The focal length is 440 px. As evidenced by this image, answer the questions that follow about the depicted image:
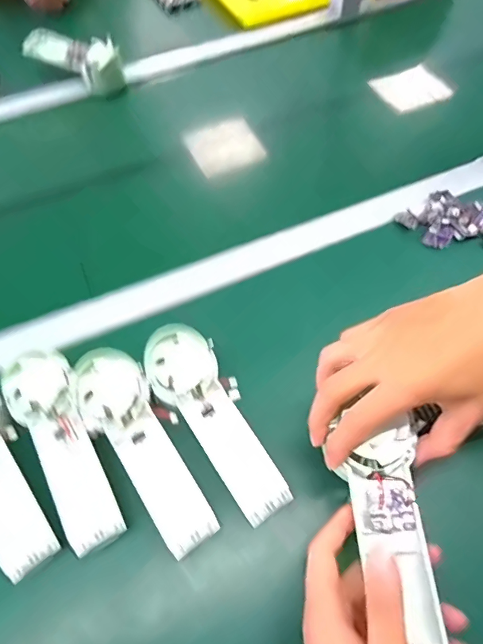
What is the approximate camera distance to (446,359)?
0.27 m

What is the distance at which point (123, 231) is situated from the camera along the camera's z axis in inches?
21.44

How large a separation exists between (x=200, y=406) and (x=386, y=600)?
0.670 ft

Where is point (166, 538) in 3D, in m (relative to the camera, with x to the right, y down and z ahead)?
(-0.059, 0.171, 0.344)

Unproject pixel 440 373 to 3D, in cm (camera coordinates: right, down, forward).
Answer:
(12.4, 3.2, 27.1)

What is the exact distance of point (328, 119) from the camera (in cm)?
85.7

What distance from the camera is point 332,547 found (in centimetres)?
28.6

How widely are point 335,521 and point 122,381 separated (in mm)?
211

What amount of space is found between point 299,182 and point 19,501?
80.3 centimetres

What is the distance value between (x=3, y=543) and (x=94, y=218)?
13.78 inches

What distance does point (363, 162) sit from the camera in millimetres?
898

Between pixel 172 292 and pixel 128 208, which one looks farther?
pixel 128 208

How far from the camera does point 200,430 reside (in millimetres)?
380

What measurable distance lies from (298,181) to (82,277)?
59.2cm

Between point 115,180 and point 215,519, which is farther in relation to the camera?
point 115,180

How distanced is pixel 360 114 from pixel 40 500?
82.6cm

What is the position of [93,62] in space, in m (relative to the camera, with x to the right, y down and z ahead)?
(-0.222, -0.389, 0.656)

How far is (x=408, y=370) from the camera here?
278 millimetres

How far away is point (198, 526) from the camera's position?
349 millimetres

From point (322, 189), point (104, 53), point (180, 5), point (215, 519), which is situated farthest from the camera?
point (322, 189)

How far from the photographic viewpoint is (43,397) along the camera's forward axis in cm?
38.8

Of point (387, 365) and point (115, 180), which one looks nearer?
point (387, 365)

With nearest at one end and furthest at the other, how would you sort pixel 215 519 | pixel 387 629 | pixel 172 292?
pixel 387 629, pixel 215 519, pixel 172 292
